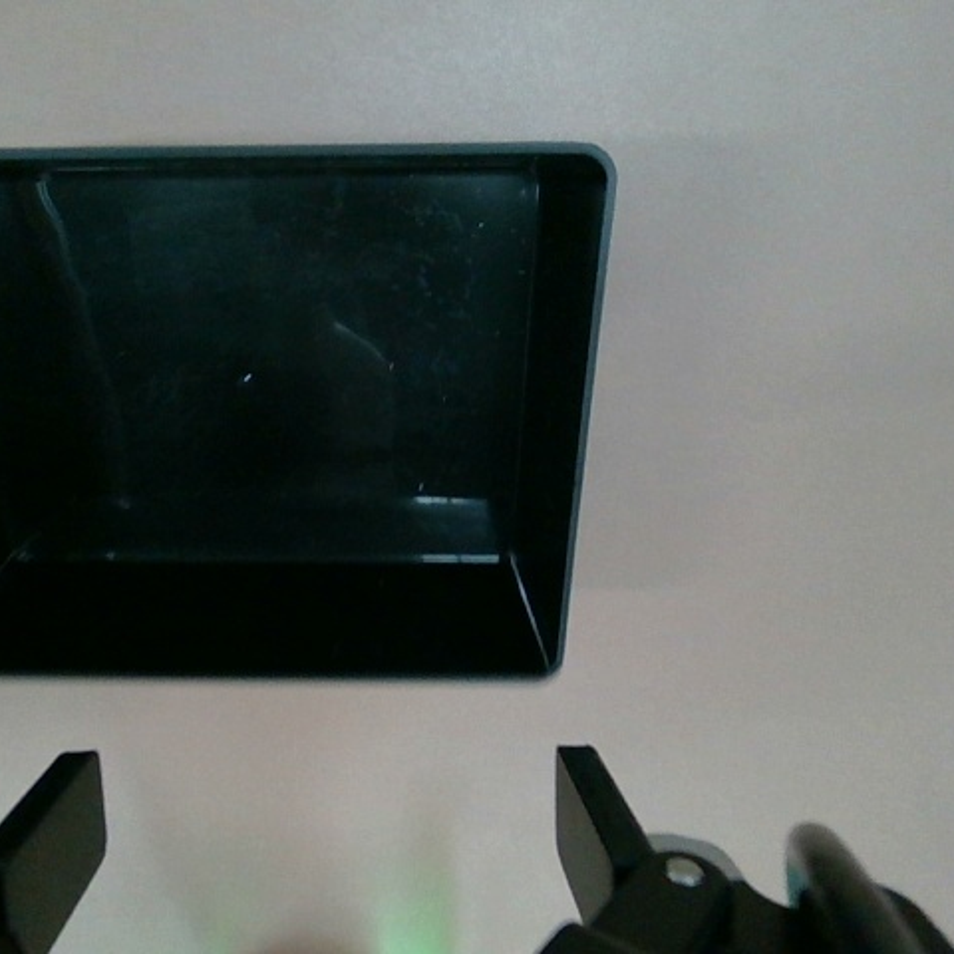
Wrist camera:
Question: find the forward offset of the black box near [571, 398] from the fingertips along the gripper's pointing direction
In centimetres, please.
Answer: 20.1 centimetres.

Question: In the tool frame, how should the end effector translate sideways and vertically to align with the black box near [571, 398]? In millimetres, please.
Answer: 101 millimetres to the right and 75 millimetres up.

